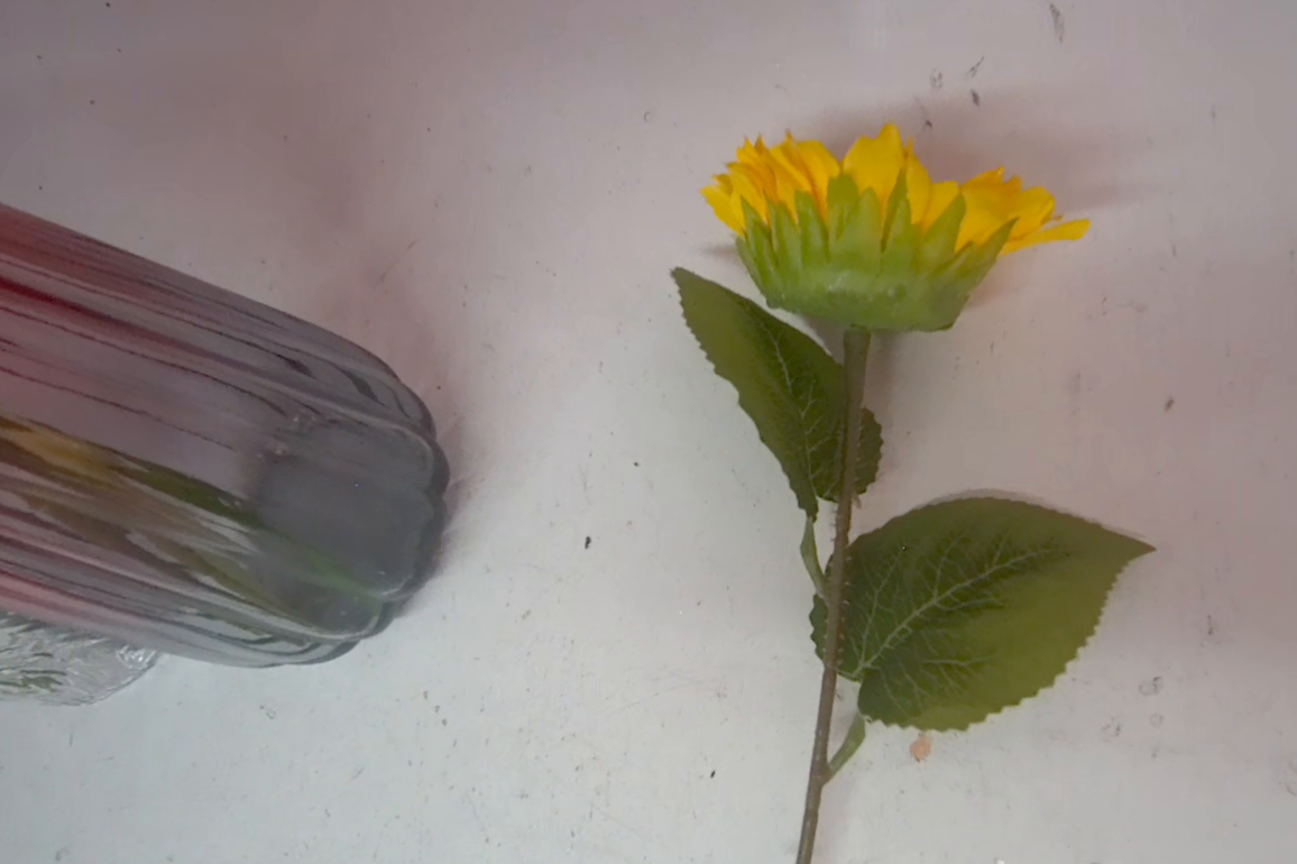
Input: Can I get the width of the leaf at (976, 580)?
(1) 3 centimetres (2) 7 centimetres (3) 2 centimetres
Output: 2
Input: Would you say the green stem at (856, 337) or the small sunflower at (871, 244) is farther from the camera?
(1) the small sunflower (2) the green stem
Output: 2
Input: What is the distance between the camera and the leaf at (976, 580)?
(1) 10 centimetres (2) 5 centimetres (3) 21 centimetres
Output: 3
